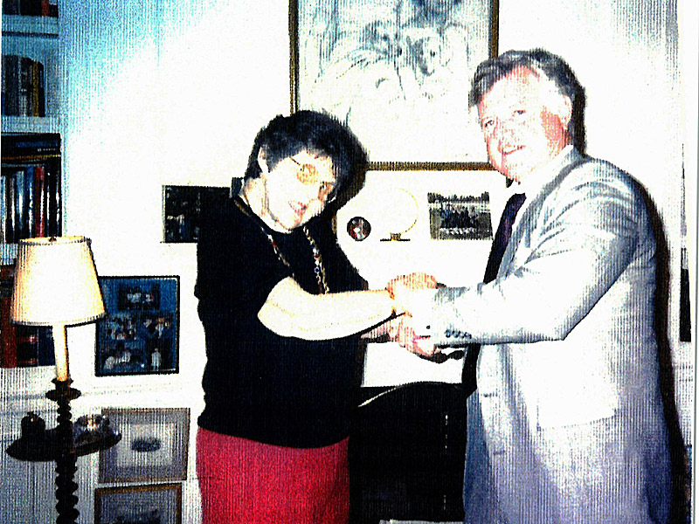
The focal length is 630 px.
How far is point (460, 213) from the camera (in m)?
1.406
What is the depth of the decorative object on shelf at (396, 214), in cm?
139.2
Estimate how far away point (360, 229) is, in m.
1.386
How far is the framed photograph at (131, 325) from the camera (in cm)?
133.3
